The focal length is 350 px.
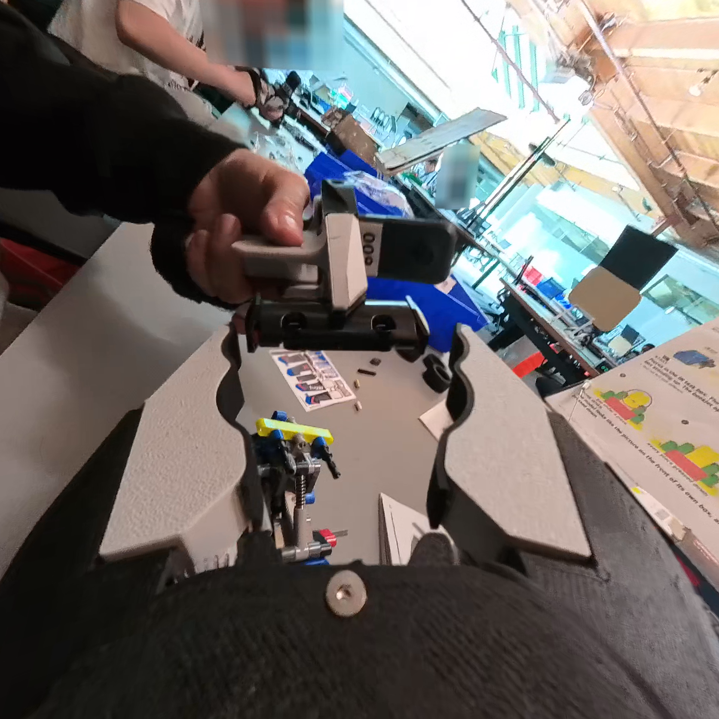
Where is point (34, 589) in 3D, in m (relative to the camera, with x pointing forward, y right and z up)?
(0.052, -0.050, -0.035)

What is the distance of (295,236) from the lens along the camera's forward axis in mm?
156

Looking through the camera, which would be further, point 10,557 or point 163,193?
point 163,193

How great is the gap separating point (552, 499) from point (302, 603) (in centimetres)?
5.0

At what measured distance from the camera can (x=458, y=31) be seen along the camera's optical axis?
4803mm

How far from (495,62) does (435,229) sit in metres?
6.591

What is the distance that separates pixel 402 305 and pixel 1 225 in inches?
15.45

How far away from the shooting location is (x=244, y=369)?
1.045 feet

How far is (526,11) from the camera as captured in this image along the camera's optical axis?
4.118 metres

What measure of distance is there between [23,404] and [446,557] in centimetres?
24.3

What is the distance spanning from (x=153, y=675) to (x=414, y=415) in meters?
0.431

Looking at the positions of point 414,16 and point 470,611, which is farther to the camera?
point 414,16

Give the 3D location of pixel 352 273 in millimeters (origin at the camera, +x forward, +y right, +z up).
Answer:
(133, -3, 33)

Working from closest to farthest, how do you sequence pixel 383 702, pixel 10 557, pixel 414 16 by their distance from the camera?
pixel 383 702
pixel 10 557
pixel 414 16

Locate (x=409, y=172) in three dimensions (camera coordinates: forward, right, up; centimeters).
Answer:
(453.7, 65.1, 247.0)

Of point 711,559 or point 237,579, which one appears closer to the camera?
point 237,579

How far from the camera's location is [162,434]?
0.078 m

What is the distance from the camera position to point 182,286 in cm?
22.0

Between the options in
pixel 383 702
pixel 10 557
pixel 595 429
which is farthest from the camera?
pixel 595 429

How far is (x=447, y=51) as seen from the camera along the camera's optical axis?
194.21 inches

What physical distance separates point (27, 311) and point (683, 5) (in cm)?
577.6

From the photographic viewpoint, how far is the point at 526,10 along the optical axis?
4.116m

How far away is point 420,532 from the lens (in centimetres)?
30.9
